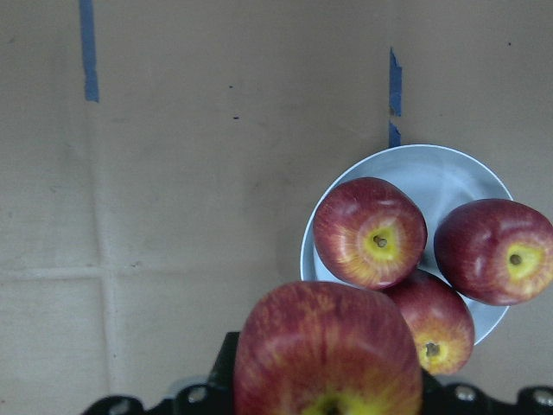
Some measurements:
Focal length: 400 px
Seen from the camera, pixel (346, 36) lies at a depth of 31.5cm.
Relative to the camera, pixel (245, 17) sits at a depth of 30.8cm.
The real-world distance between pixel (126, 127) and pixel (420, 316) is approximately 25.8cm.
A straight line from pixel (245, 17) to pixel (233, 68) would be 3.9cm long.
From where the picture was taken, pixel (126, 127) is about 31.2cm away.
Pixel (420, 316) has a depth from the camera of 27.7cm.
